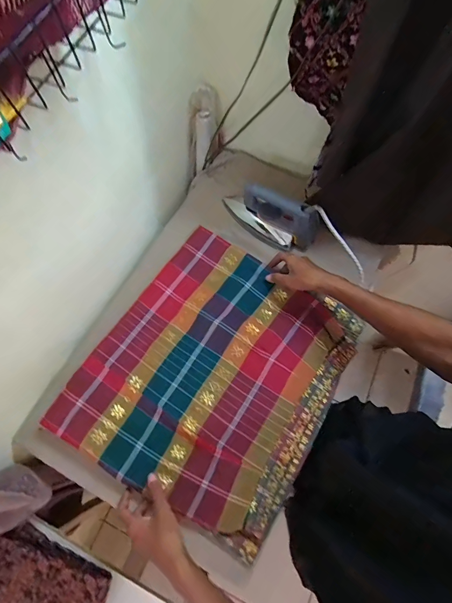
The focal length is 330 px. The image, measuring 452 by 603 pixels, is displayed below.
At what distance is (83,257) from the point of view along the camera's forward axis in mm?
760

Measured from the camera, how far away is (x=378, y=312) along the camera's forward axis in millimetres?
504

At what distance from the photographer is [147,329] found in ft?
2.153

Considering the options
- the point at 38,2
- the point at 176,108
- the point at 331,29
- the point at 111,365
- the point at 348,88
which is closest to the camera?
the point at 38,2

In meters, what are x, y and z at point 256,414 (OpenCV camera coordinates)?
(0.056, 0.207, 0.596)

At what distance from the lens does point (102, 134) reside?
2.169ft

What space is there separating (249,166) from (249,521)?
734mm

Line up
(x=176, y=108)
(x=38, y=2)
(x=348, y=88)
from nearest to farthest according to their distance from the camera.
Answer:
(x=38, y=2), (x=348, y=88), (x=176, y=108)

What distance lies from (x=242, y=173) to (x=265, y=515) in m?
0.708

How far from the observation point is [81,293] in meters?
0.771

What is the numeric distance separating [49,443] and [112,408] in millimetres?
133

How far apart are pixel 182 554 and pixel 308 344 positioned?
390 millimetres

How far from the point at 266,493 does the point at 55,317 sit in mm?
566

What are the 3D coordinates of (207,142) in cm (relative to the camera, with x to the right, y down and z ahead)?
(-4.2, -36.8, 75.9)

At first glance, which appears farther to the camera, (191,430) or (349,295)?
(191,430)

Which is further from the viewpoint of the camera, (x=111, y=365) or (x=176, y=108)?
(x=176, y=108)

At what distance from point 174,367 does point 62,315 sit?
1.033 ft

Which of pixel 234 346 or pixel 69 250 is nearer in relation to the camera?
pixel 234 346

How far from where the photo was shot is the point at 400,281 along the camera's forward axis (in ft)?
3.164

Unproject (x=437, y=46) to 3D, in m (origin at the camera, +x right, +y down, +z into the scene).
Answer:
(0.247, -0.297, 0.381)

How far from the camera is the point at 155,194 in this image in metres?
0.774

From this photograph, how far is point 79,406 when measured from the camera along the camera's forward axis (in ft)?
1.908

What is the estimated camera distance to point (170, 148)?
733 millimetres
